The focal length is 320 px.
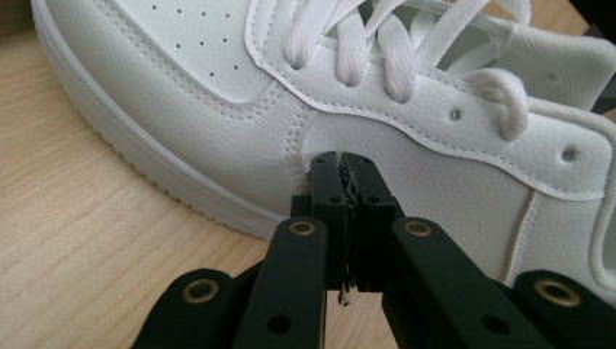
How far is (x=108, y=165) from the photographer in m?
0.125

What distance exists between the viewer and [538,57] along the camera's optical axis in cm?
10.2

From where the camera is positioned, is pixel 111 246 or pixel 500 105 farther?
pixel 111 246

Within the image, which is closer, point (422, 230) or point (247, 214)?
point (422, 230)

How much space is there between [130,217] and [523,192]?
0.455 feet

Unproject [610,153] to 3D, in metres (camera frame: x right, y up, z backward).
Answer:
(0.088, 0.006, -0.091)

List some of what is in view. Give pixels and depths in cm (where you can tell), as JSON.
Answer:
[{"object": "white shoe", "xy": [407, 138], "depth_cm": 10.0}, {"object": "laces", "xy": [378, 44]}]

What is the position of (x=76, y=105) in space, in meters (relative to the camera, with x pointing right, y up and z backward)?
(-0.091, 0.027, -0.123)

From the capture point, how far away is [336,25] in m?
0.101

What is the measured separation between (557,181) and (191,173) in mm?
119

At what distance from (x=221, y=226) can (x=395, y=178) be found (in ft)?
0.250

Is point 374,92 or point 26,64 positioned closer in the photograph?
point 374,92

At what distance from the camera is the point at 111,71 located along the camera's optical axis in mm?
107

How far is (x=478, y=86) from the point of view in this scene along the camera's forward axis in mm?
95

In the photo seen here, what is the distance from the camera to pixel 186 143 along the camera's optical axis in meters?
0.108

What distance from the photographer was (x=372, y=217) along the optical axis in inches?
3.06

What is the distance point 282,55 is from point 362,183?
0.153 ft

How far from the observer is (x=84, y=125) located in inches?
4.94
